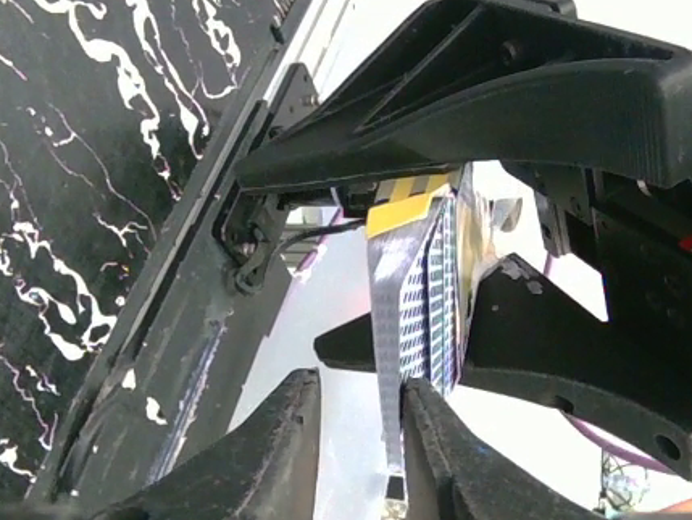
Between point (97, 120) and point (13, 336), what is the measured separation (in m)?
0.131

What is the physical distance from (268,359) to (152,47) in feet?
0.862

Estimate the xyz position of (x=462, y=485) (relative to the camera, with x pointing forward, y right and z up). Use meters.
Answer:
(0.082, 0.014, -0.027)

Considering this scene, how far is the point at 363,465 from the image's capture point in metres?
0.794

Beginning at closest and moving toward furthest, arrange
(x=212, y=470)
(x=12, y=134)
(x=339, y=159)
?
1. (x=212, y=470)
2. (x=339, y=159)
3. (x=12, y=134)

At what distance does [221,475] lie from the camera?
0.086m

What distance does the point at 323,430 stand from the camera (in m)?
0.693

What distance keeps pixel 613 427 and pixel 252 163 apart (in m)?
0.122

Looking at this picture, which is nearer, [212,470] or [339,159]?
[212,470]

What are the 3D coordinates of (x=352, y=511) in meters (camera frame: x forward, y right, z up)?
(0.763, 0.008, -0.280)

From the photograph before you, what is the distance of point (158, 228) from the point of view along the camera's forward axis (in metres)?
0.453

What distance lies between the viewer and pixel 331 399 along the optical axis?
706 millimetres

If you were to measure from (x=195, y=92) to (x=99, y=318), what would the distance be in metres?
0.174

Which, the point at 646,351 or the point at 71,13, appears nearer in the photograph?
the point at 646,351

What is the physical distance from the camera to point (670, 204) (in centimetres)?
16.4

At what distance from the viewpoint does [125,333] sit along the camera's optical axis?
1.402ft

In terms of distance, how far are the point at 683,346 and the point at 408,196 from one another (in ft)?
0.258

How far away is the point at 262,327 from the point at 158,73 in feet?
0.716

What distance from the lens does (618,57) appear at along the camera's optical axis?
5.42 inches

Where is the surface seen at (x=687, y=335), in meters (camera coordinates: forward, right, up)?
(0.166, 0.083, -0.018)

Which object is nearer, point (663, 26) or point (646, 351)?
point (646, 351)

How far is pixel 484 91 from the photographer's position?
149 millimetres

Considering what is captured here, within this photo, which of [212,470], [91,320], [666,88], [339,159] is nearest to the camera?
[212,470]
